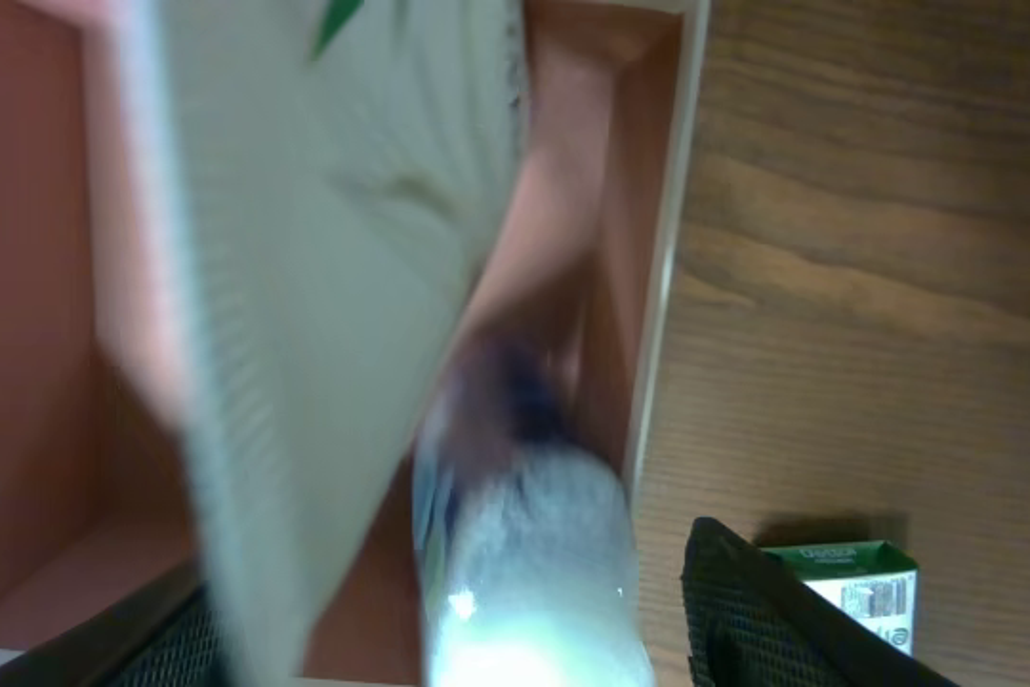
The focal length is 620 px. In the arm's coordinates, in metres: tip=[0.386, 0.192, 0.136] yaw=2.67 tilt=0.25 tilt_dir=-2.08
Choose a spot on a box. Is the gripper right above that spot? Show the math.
Box: pixel (861, 573)
Where the gripper would land: (478, 370)
Gap right in the picture ~ 0.145 m
Gap up in the picture ~ -0.077 m
Picture right, in the arm's axes = (cos(yaw), sin(yaw)) = (cos(2.67), sin(2.67)) = (-0.891, 0.454)
Picture up, in the arm's axes = (-sin(yaw), cos(yaw)) = (-0.454, -0.891)
Move = gap right * picture right + gap up * picture up = 0.145 * (-0.891, 0.454) + (-0.077) * (-0.454, -0.891) = (-0.094, 0.134) m
Goal = tip + move = (0.386, 0.192) + (-0.094, 0.134) = (0.292, 0.326) m
Length of the move = sqrt((-0.094)**2 + 0.134**2) = 0.164 m
Lined up (within 0.02 m)? 0.164 >= 0.02, so no
